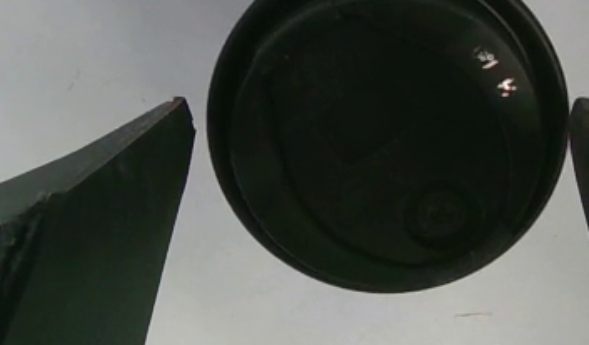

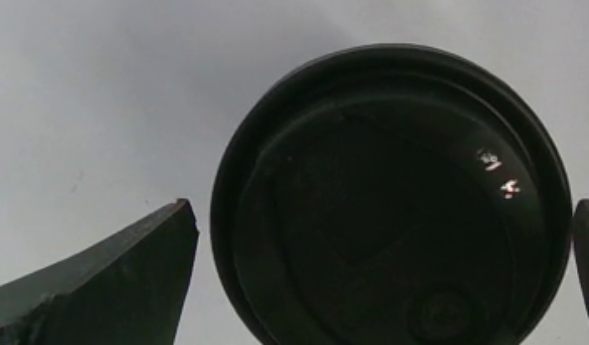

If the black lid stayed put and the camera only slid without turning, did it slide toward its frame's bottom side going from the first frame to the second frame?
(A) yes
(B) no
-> B
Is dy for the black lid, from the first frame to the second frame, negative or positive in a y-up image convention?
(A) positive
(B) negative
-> B
